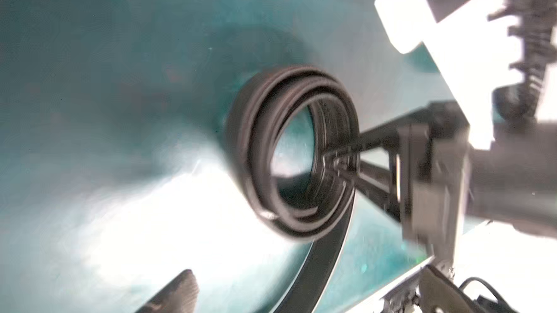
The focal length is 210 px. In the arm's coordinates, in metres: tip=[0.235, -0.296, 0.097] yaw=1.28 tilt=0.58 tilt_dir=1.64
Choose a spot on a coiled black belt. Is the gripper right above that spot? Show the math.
Coiled black belt: at (262, 152)
Going straight down, the gripper lands at: (241, 206)
Offset right in the picture: about 0.003 m
Offset up in the picture: about 0.048 m
Picture right, in the arm's axes = (cos(yaw), sin(yaw)) = (cos(1.28), sin(1.28)) = (0.287, 0.958)
Picture up, in the arm's axes = (-sin(yaw), cos(yaw)) = (-0.958, 0.287)
Move = offset right * picture right + offset up * picture up = 0.003 * (0.287, 0.958) + 0.048 * (-0.958, 0.287) = (-0.045, 0.017) m
Target = tip + move = (0.235, -0.296) + (-0.045, 0.017) = (0.190, -0.279) m
Length of the move = sqrt((-0.045)^2 + 0.017^2) = 0.048 m
Lined up (within 0.02 m)? 0.048 >= 0.02, so no
